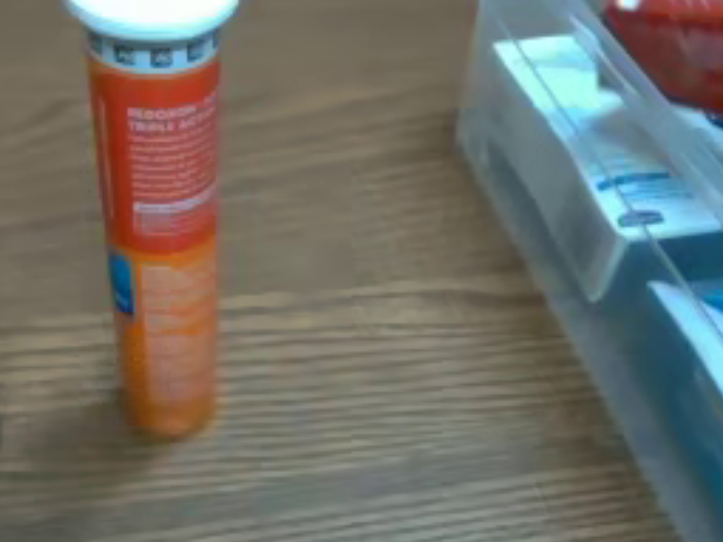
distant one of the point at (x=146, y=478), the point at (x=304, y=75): the point at (x=304, y=75)
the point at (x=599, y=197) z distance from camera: 27.9 centimeters
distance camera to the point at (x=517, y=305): 31.7 centimeters
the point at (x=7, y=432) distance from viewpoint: 25.7 centimeters
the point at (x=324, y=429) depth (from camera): 27.1 centimeters
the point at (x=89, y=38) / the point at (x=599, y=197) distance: 16.2 centimeters
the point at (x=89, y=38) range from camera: 17.5 centimeters
